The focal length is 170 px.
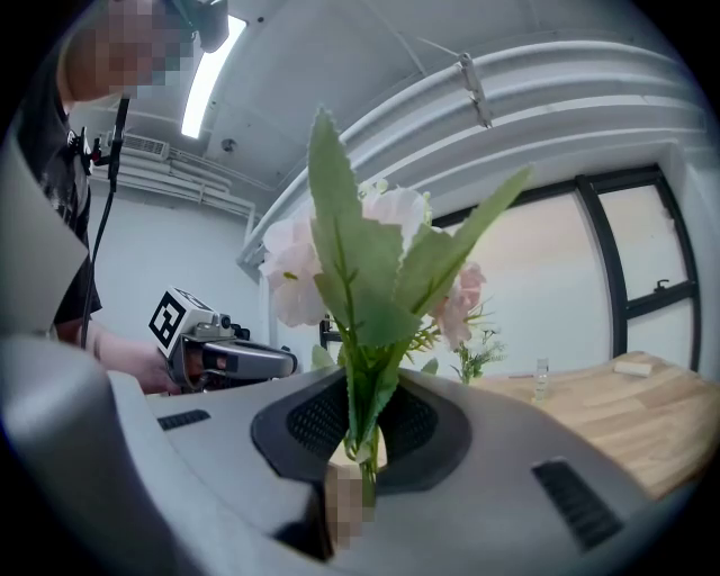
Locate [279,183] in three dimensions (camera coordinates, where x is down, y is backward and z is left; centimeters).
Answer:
(-159.8, -230.1, 130.6)

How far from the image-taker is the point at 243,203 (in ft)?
6.51

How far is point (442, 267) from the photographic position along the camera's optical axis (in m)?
0.06

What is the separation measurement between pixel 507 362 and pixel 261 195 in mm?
3550

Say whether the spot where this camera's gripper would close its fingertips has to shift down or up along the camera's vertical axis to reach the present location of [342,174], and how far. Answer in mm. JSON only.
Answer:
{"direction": "up", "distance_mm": 96}

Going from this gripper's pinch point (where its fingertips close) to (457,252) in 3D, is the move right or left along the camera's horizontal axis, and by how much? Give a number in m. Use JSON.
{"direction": "right", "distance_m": 0.045}

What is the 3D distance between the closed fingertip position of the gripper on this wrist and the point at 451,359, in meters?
1.31

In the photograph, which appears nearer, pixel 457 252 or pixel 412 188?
pixel 457 252

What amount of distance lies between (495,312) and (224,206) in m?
3.21

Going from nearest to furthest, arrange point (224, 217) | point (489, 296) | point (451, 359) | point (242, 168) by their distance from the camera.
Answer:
point (489, 296)
point (451, 359)
point (242, 168)
point (224, 217)

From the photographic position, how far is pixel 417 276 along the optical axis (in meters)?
0.07

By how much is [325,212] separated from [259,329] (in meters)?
2.72

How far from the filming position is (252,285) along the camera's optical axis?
2331mm

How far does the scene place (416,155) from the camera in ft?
2.88

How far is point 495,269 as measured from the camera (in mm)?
979

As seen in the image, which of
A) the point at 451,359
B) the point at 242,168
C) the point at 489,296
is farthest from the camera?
the point at 242,168

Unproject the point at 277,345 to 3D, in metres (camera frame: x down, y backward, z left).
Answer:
(0.868, -2.188, 1.204)

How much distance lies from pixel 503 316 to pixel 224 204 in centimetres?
327.8

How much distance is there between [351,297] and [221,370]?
0.642 ft

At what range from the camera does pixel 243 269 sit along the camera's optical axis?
227.4cm

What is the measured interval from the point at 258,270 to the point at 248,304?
553mm

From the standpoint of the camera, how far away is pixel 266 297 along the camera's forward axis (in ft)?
6.90

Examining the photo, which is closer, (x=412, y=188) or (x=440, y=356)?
(x=412, y=188)

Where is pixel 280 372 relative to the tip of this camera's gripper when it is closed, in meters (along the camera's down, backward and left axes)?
(0.049, -0.065, 0.087)

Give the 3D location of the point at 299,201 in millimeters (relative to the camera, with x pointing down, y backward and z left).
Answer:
(-655, -1218, 492)

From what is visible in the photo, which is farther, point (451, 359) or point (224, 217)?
point (224, 217)

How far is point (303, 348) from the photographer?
6.212 ft
